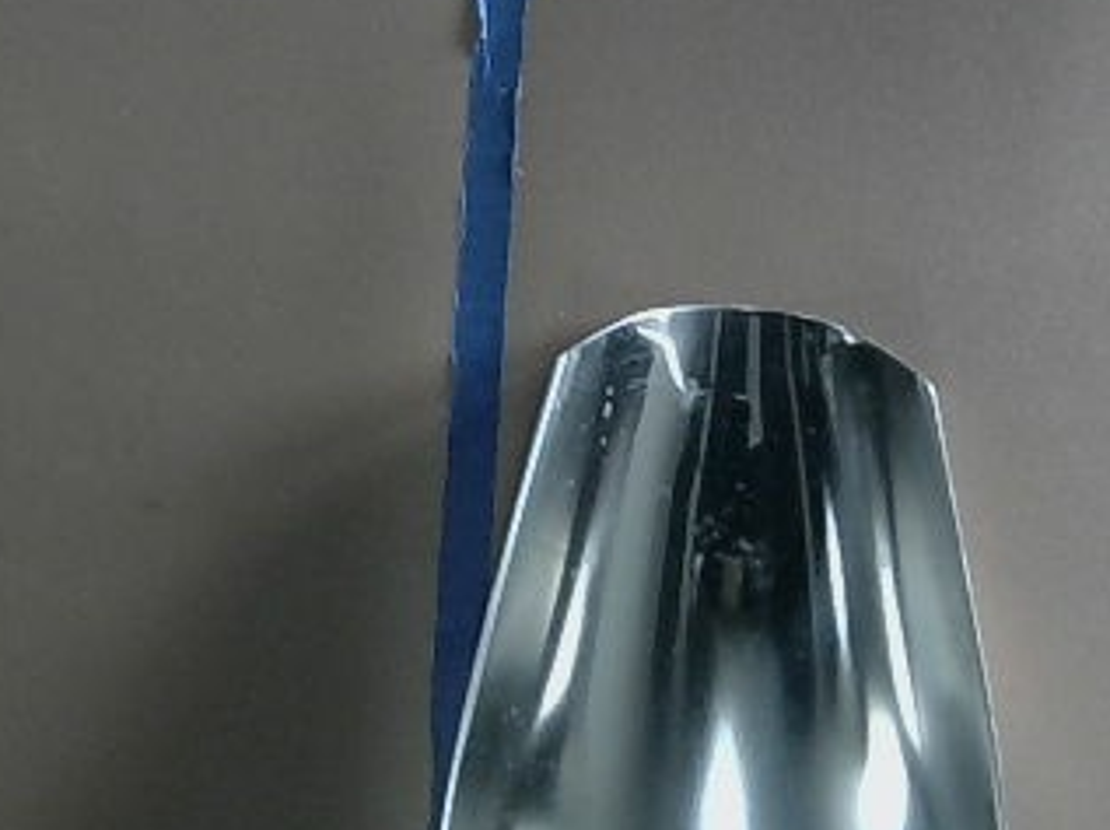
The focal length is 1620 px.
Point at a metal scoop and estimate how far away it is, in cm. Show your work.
Position in the image: (726, 782)
Edges: (449, 770), (996, 770)
Size in pixels = 996 - 449 = 547 px
Actual size ≈ 10.2 cm
Depth = focal length × actual size / size in pixels = 1620 × 10.2 / 547 = 30.2 cm
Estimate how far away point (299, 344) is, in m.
0.317
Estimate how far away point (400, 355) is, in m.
0.317
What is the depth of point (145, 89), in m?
0.315
